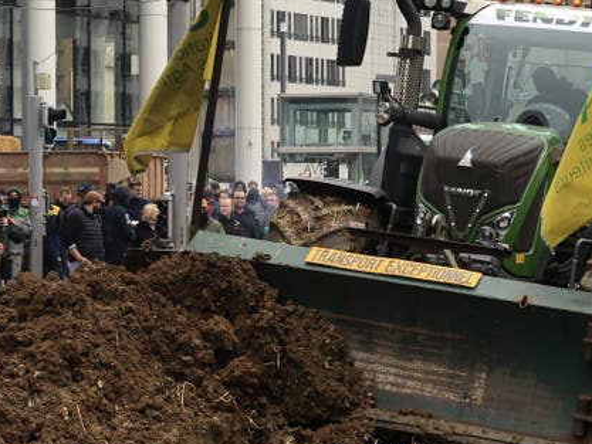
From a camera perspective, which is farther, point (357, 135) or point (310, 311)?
point (357, 135)

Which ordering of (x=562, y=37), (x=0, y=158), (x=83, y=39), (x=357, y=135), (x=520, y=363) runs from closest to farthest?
(x=520, y=363), (x=562, y=37), (x=0, y=158), (x=83, y=39), (x=357, y=135)

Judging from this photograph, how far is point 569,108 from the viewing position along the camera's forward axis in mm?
12120

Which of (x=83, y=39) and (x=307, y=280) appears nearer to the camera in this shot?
(x=307, y=280)

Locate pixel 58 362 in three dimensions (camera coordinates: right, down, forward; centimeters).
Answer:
(-122, 73, 933)

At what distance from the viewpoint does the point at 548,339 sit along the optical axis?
9924 mm

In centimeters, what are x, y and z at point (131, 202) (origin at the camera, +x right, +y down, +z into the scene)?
(-215, -26, 2360)

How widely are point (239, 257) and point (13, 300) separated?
1.37m

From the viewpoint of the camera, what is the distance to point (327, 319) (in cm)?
1047

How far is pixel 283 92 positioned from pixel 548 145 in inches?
2493

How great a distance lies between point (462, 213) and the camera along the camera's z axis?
11.2 meters

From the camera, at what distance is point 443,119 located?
12449 mm

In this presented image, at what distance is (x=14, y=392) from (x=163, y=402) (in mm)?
943

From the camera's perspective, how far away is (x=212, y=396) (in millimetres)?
9865

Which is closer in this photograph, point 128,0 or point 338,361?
point 338,361

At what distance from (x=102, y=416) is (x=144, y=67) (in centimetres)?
4761

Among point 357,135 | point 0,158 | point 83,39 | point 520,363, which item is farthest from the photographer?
point 357,135

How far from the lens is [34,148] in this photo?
19.7 meters

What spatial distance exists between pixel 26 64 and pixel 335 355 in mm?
18343

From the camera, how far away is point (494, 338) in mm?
10064

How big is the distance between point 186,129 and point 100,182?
21.9 m

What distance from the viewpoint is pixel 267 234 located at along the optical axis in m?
12.0

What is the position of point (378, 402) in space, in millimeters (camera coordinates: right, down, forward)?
(460, 1012, 10277)
